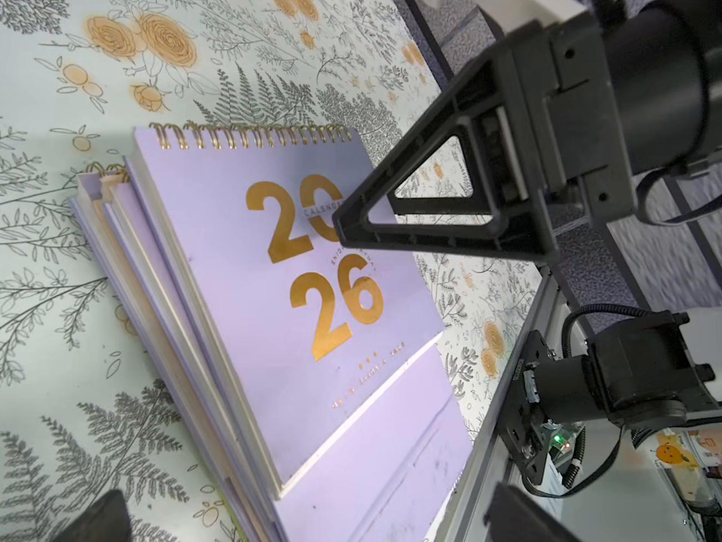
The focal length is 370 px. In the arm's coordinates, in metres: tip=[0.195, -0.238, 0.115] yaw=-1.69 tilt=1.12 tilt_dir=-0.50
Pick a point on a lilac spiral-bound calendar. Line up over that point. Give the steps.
Lilac spiral-bound calendar: pixel (288, 327)
Where the gripper would land: (167, 510)
Gap right in the picture ~ 0.016 m
Gap up in the picture ~ 0.062 m
Picture right, in the arm's axes = (cos(yaw), sin(yaw)) = (cos(-1.69), sin(-1.69)) = (-0.119, -0.993)
Picture up, in the arm's axes = (-sin(yaw), cos(yaw)) = (0.993, -0.119)
Move = gap right * picture right + gap up * picture up = 0.016 * (-0.119, -0.993) + 0.062 * (0.993, -0.119) = (0.060, -0.023) m
Goal = tip + move = (0.195, -0.238) + (0.060, -0.023) = (0.255, -0.261) m
Length of the move = sqrt(0.060**2 + (-0.023)**2) = 0.064 m
Lined up before moving (within 0.02 m)? 0.064 >= 0.02, so no
